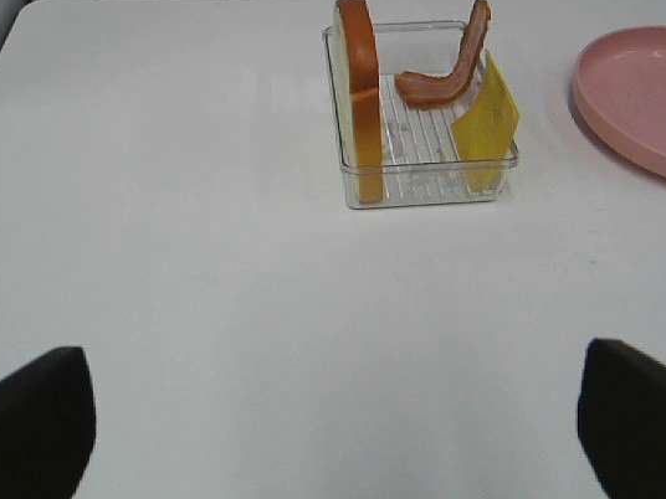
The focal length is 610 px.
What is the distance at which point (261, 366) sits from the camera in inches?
15.70

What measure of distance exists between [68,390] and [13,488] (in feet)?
0.063

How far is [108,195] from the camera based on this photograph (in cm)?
49.0

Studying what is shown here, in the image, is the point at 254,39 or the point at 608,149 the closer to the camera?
the point at 608,149

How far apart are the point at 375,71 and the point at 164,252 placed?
0.662 feet

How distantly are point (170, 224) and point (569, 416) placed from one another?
309mm

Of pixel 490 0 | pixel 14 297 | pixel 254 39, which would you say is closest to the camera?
pixel 14 297

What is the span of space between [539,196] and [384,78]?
7.64 inches

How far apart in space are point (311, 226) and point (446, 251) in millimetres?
105

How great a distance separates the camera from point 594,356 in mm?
116

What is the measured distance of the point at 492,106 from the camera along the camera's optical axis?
1.591 feet

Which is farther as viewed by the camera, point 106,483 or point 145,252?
point 145,252

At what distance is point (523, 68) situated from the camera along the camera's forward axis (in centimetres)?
60.2

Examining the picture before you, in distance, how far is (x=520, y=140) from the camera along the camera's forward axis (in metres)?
0.536

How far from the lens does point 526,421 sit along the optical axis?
378mm

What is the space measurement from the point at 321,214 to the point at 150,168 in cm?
15.1

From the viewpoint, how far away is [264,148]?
20.76 inches

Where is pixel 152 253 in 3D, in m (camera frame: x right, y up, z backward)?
(-0.133, -0.003, -0.455)

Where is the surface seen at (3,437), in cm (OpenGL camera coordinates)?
(-4.8, -2.7, -9.1)

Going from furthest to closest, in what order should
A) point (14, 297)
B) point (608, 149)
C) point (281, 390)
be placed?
point (608, 149) → point (14, 297) → point (281, 390)

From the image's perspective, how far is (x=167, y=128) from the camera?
54.2 cm

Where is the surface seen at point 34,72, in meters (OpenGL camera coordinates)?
(-0.286, 0.170, -0.587)

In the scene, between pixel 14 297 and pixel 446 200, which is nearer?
pixel 14 297
